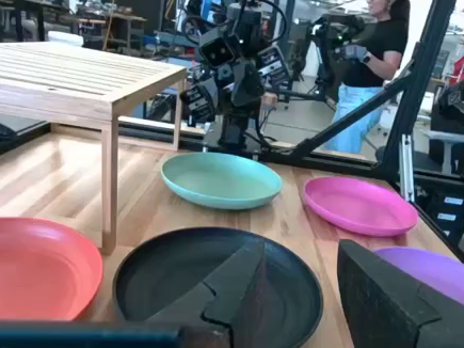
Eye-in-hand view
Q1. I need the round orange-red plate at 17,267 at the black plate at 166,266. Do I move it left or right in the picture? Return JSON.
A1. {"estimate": "right"}

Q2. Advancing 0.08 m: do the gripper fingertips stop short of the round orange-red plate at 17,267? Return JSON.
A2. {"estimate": true}

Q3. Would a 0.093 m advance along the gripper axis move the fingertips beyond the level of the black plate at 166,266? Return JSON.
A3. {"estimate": false}

